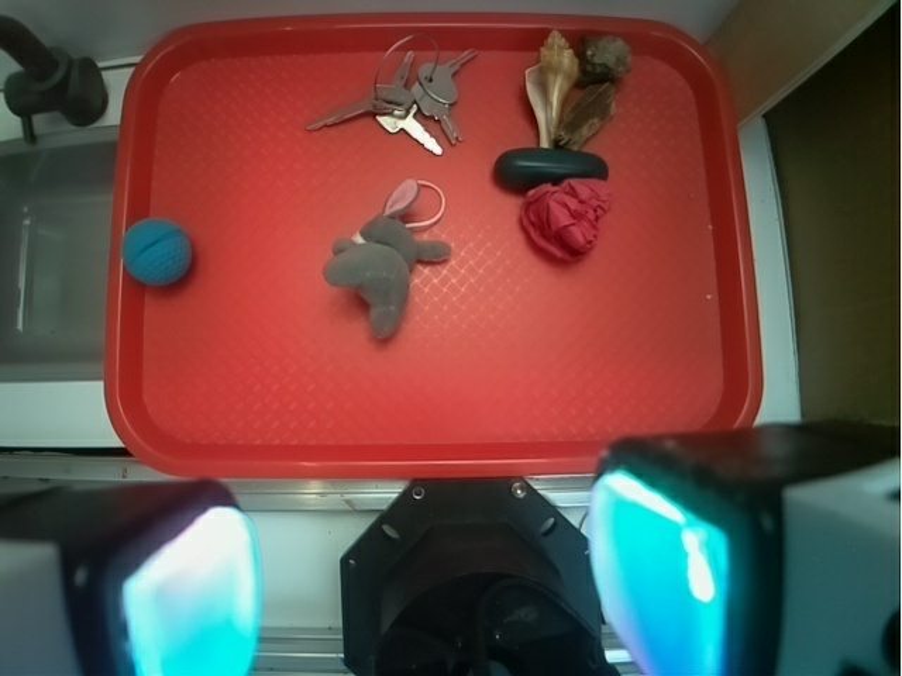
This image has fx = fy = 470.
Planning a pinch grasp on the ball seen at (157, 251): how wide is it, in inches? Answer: 1.6 inches
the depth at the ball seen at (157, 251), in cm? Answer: 28.4 centimetres
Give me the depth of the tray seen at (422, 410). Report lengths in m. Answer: 0.303 metres
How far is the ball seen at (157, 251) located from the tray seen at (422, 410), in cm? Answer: 19.5 centimetres
